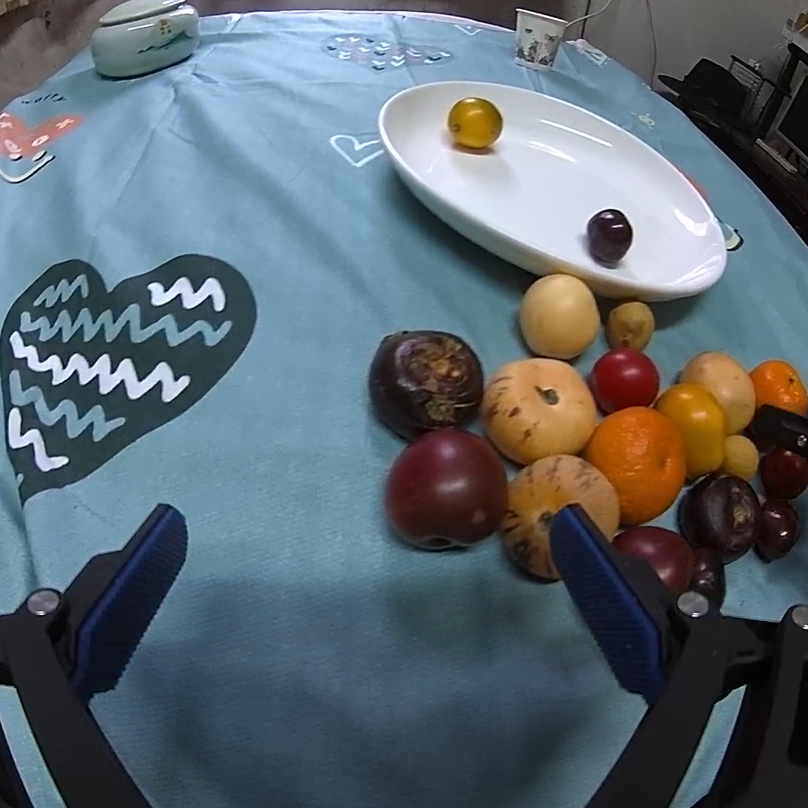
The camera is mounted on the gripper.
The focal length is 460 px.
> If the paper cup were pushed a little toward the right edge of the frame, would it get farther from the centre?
Yes.
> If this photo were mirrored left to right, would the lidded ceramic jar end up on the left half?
No.
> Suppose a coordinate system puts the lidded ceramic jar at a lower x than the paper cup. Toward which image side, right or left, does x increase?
Right.
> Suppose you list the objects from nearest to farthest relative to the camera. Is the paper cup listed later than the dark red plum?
Yes.
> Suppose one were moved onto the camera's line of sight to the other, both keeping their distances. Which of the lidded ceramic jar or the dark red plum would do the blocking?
The dark red plum.
